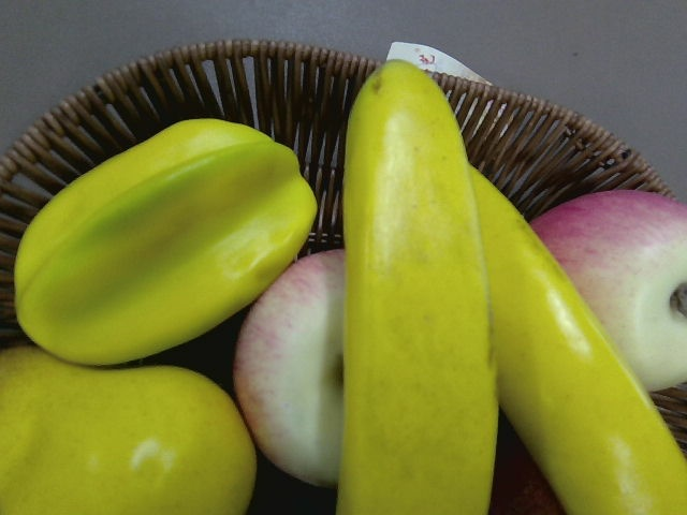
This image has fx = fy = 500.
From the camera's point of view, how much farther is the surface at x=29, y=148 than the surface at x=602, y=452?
Roughly 3.6 cm.
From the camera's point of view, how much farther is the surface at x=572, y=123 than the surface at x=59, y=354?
Roughly 6.9 cm.
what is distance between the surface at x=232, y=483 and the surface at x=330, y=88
Roughly 14.6 cm.
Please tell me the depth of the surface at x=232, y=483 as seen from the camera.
Roughly 13.9 cm.
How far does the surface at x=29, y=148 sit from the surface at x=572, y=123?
Roughly 21.2 cm.
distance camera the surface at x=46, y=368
Roughly 14.6 cm.
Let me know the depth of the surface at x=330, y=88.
Roughly 19.8 cm.
